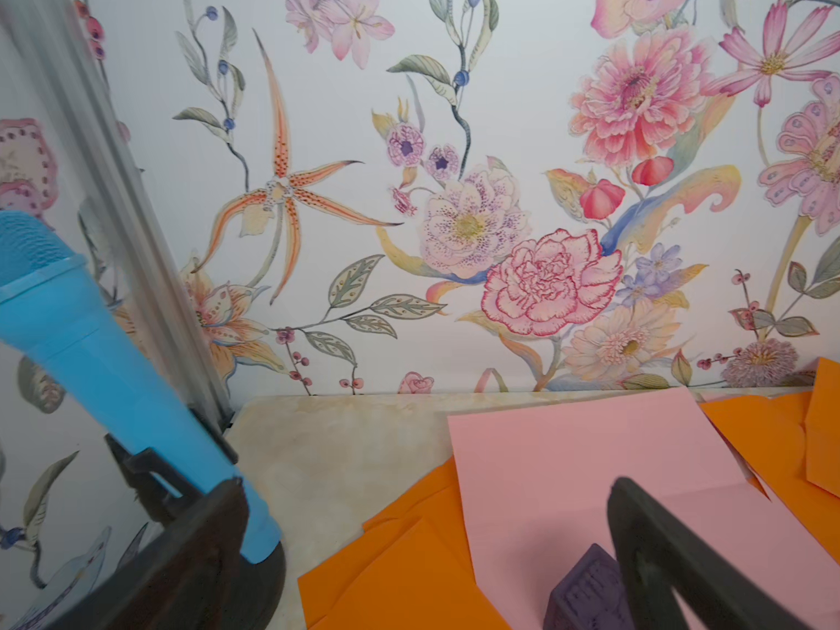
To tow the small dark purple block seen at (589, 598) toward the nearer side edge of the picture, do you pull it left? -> No
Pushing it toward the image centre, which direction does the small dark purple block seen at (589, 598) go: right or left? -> Left
